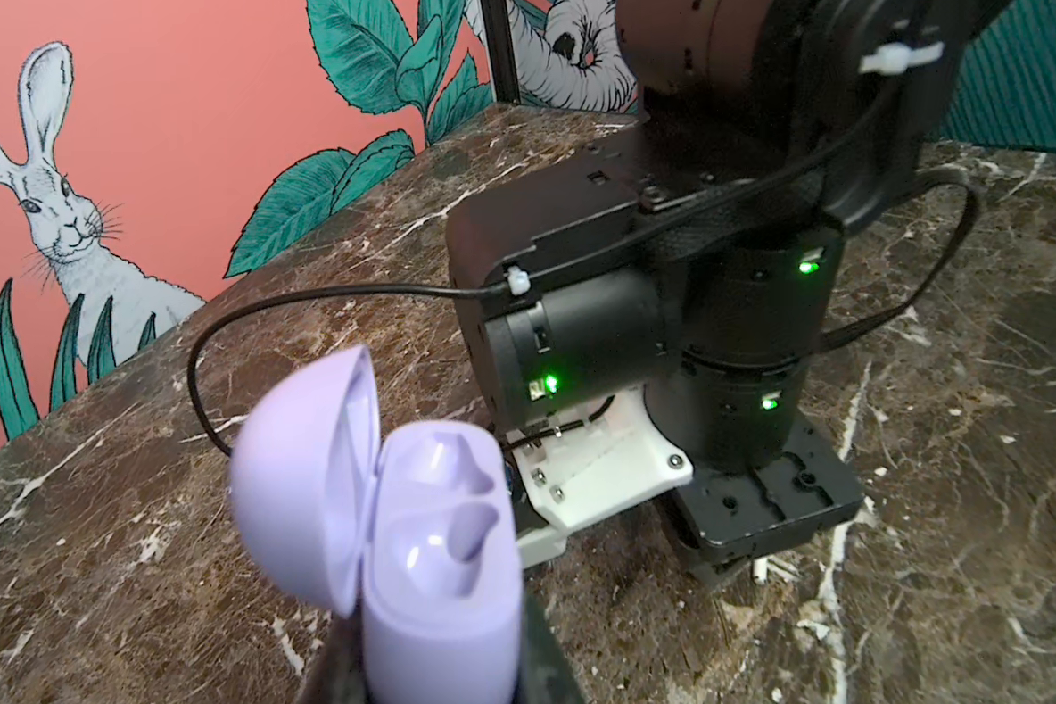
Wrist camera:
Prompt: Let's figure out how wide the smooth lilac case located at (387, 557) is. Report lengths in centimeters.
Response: Around 2.8 cm across.

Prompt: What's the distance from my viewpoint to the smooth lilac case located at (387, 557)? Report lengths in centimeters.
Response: I'd estimate 7.3 cm.

